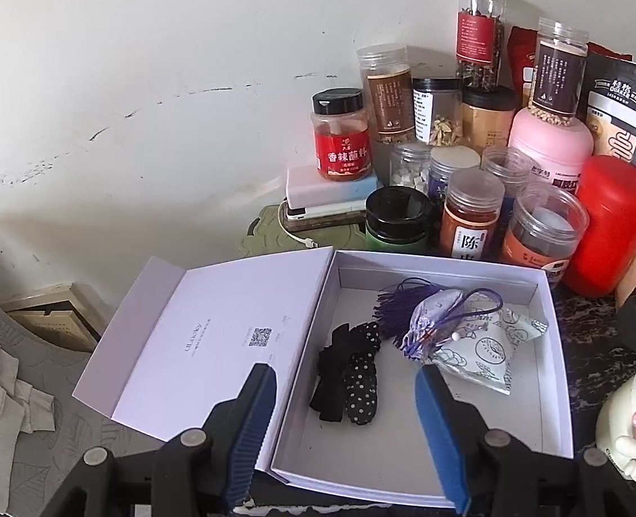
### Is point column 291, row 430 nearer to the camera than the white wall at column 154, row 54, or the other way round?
point column 291, row 430

